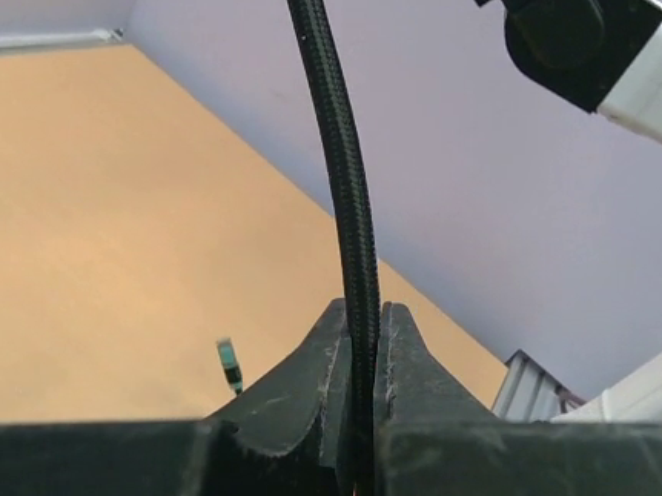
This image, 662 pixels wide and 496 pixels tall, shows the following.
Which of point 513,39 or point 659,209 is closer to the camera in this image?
point 513,39

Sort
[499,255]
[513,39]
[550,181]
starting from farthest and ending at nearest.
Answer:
[499,255] → [550,181] → [513,39]

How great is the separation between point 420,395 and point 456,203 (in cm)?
69.7

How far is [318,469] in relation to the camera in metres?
0.071

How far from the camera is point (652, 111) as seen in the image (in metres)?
0.282

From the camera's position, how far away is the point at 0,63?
0.719 meters

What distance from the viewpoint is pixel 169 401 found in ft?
1.694

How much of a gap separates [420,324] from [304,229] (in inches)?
7.51

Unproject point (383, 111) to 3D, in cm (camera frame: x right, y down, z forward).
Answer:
(6.8, -17.4, 76.4)

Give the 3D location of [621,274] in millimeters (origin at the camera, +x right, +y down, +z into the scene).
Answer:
(351, 32, 693)

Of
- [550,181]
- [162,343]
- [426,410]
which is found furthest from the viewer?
[550,181]

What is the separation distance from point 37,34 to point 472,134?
0.561 m

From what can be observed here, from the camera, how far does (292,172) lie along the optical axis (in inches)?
33.83

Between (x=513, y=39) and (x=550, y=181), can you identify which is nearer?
(x=513, y=39)

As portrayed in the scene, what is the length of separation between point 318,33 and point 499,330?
744 millimetres

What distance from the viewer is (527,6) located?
26.4 centimetres

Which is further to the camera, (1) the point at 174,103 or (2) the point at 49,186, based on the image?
(1) the point at 174,103

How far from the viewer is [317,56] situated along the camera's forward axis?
10.7 cm

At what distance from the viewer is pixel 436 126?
2.421ft

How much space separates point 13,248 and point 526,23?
18.63 inches

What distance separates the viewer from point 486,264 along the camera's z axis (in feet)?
2.532

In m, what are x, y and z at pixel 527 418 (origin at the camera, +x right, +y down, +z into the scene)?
(0.241, 0.209, 0.714)

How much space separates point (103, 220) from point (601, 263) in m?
0.561
